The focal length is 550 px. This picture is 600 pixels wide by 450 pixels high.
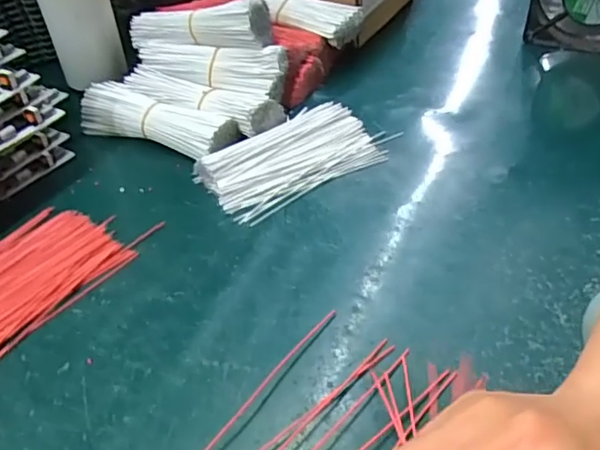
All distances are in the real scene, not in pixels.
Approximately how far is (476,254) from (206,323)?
187mm

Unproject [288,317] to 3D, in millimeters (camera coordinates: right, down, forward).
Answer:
(-7, 58, 344)

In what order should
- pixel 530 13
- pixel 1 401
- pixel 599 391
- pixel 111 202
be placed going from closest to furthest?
pixel 599 391 → pixel 1 401 → pixel 111 202 → pixel 530 13

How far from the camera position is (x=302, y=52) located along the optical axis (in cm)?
52.8

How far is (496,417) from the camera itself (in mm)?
205

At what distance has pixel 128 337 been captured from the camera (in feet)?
1.106

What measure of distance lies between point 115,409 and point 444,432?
0.182 meters

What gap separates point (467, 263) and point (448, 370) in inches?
3.57

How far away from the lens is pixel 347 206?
1.377ft

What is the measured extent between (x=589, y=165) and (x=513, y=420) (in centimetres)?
31.4

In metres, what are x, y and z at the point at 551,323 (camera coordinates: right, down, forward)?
(0.150, 0.059, 0.329)

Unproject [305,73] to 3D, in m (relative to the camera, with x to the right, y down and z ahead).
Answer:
(0.005, -0.144, 0.522)

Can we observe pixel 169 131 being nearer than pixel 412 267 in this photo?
No

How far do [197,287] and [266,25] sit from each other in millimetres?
264

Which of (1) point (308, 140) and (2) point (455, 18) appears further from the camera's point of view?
(2) point (455, 18)

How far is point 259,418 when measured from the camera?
295mm

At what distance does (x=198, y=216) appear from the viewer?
16.46 inches

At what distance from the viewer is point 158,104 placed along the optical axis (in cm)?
48.1

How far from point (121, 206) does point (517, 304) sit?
0.960 ft

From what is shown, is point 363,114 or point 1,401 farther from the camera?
point 363,114

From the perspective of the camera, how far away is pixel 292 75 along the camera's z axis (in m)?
0.514

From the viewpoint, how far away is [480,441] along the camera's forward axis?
200mm

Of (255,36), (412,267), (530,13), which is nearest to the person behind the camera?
(412,267)
